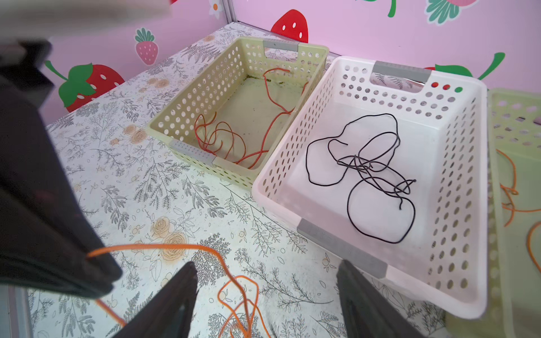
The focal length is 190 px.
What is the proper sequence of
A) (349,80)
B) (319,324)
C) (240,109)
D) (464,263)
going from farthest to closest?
(240,109)
(349,80)
(319,324)
(464,263)

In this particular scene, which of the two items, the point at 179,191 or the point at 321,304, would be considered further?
the point at 179,191

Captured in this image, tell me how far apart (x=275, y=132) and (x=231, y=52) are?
0.657ft

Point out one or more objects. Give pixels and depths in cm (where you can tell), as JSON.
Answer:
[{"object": "black cable", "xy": [364, 166]}, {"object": "red-orange cable", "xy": [265, 140]}, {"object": "white basket", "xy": [456, 175], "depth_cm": 22.6}]

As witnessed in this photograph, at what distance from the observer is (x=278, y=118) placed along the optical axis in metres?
0.39

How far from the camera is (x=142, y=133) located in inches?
16.48

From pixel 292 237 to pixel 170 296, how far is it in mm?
208

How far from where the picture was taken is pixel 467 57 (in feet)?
1.15

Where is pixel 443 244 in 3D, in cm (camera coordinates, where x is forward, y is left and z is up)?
(19.9, -18.5, -7.9)

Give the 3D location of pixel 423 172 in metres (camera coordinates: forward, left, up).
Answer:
(0.286, -0.235, -0.012)

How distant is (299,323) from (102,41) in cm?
75.5

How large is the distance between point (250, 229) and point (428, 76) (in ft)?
1.12

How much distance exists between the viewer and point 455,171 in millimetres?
233

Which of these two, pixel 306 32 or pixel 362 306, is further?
pixel 306 32

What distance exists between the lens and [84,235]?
7.9cm

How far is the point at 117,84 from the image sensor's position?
594 millimetres

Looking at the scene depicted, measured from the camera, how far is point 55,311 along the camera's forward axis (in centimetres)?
24.9

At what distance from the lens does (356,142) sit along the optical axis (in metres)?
0.33
